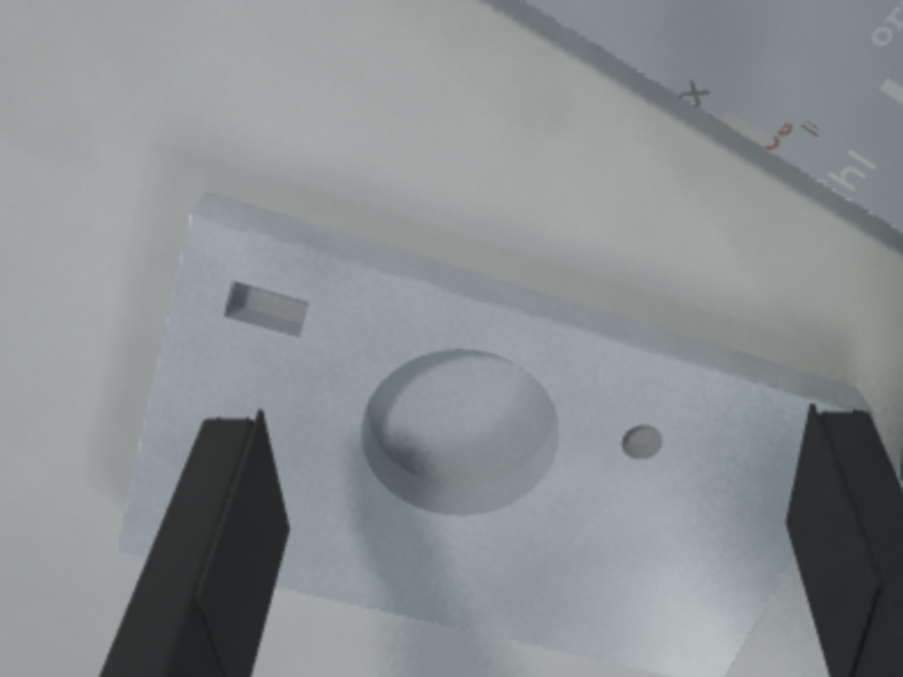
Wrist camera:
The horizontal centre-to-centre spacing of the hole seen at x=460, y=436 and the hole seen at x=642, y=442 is 34 mm.
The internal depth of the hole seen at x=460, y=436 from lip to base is 10 mm.
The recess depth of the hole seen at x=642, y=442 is 5 mm.
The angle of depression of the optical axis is 62°.
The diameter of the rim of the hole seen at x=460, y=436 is 37 mm.
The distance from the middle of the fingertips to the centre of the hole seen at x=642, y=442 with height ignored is 31 mm.
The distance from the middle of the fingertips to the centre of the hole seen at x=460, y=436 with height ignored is 23 mm.
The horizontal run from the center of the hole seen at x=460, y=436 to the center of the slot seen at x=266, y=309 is 43 mm.
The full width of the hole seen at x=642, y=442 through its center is 8 mm.
